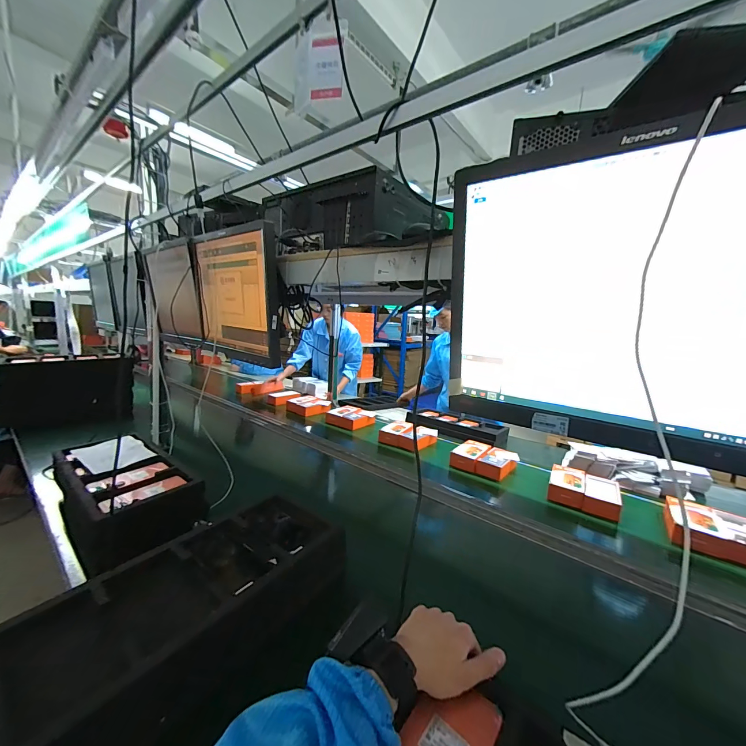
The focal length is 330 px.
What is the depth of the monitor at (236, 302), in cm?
83.7
